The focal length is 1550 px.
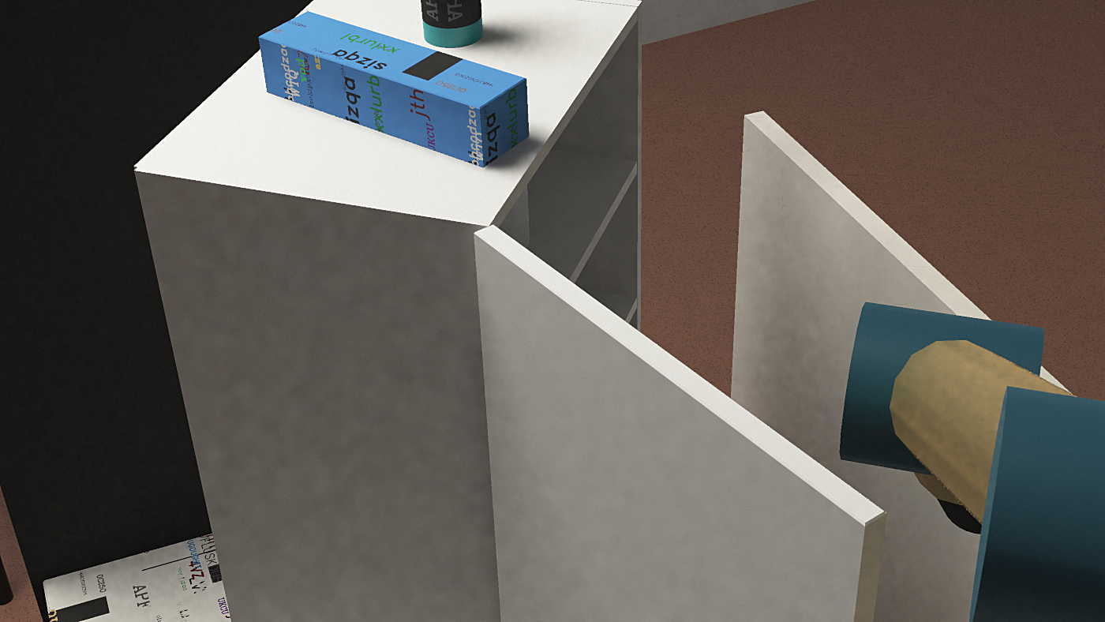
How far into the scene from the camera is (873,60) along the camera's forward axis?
356.2 cm

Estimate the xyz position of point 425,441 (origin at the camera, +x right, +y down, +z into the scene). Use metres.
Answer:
(-0.083, 0.086, 1.016)

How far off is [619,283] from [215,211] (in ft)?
1.39

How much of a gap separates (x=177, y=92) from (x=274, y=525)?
1.159 ft

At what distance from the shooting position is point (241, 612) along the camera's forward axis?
118.7cm

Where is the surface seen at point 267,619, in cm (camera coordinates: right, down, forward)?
(-21.7, 23.5, 118.1)

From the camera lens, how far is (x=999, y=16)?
3729 millimetres

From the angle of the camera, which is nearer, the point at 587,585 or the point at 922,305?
the point at 587,585

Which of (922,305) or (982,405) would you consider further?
(922,305)

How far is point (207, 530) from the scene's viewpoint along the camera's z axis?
146.2 centimetres

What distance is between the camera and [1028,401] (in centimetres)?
58.9

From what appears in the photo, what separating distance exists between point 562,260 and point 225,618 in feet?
1.67

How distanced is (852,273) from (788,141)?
0.507 feet

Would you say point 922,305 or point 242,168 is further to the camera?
point 922,305

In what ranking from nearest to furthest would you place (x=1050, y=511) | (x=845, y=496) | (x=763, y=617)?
(x=1050, y=511), (x=845, y=496), (x=763, y=617)

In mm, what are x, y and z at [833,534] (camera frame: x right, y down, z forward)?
(129, 103, 712)

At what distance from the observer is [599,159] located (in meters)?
1.22

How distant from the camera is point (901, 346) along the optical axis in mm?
920

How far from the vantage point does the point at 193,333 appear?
102.9cm

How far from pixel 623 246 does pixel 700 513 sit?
489 mm

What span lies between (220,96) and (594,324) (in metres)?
0.36

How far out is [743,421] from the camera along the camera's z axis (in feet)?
2.46

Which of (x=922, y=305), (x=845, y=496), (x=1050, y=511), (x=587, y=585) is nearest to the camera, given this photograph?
(x=1050, y=511)
